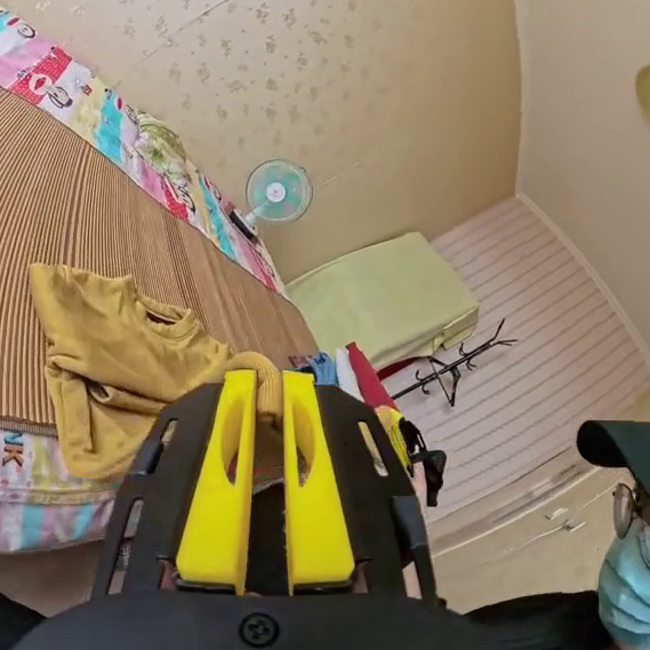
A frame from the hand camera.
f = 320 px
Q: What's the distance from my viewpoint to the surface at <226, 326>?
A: 2.6 feet
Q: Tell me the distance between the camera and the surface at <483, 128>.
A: 6.5 feet
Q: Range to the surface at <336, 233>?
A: 7.6 feet
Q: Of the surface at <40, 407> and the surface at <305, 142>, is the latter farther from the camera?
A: yep
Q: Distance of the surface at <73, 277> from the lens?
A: 1.2 feet
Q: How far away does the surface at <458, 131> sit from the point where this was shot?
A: 6.4 feet
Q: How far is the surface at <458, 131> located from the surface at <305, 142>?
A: 3.6 feet
